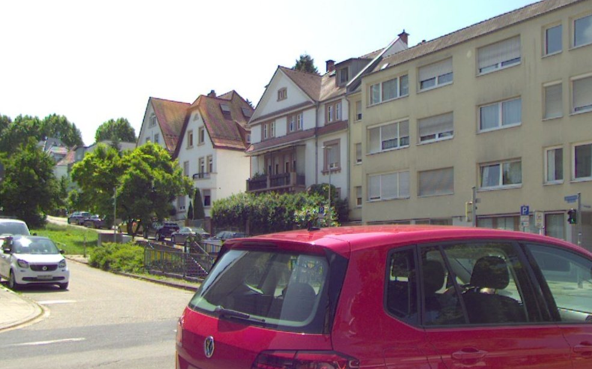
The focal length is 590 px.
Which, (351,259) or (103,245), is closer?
(351,259)

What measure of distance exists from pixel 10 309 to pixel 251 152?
42.0 meters

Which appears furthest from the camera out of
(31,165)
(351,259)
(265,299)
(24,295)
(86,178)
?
(31,165)

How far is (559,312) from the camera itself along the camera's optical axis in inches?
143

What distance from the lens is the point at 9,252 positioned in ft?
54.8

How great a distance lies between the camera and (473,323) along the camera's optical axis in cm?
310

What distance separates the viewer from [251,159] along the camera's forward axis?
53183mm

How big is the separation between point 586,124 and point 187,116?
4312 centimetres

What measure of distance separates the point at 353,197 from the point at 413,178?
8.22 m

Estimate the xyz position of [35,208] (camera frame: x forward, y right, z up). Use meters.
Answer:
(48.78, -22.40, -1.89)

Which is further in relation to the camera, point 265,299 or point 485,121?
point 485,121

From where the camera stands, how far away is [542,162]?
3003cm

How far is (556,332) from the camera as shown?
3.42 meters

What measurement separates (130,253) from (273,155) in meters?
27.1

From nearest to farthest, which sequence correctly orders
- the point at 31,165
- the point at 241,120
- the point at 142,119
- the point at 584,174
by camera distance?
the point at 584,174, the point at 31,165, the point at 241,120, the point at 142,119

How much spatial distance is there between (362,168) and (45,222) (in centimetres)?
2468

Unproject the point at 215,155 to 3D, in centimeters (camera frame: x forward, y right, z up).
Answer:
(5860, -808, 276)

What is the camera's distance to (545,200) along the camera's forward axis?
29.5 metres

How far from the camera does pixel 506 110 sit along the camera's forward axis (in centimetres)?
3204

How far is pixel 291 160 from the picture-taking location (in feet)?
157

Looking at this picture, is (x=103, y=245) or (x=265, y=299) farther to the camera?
(x=103, y=245)

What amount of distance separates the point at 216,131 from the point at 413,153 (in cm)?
2852

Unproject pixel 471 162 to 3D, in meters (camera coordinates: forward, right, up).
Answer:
(32.80, 9.20, 1.07)
